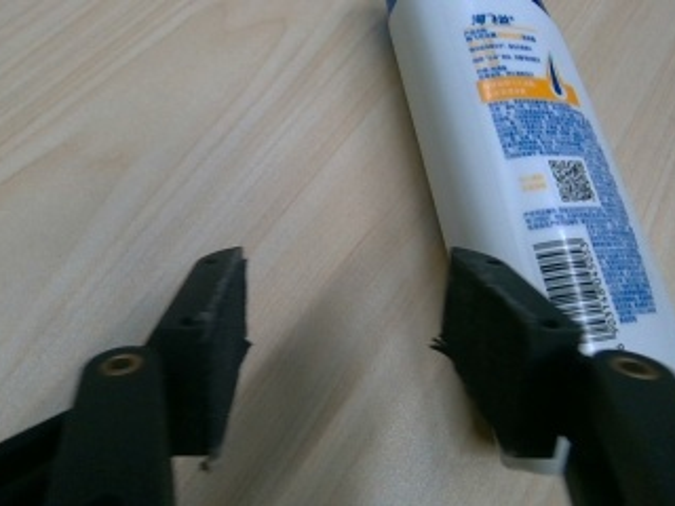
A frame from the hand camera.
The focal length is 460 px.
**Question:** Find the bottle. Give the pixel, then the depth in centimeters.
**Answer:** [534, 167], 12.7 cm

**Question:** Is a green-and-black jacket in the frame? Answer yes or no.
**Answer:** no

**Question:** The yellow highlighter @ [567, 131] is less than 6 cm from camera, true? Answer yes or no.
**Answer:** not in the image

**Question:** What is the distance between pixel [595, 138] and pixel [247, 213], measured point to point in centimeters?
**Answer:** 10.8

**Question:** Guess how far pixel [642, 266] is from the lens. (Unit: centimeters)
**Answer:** 12.7

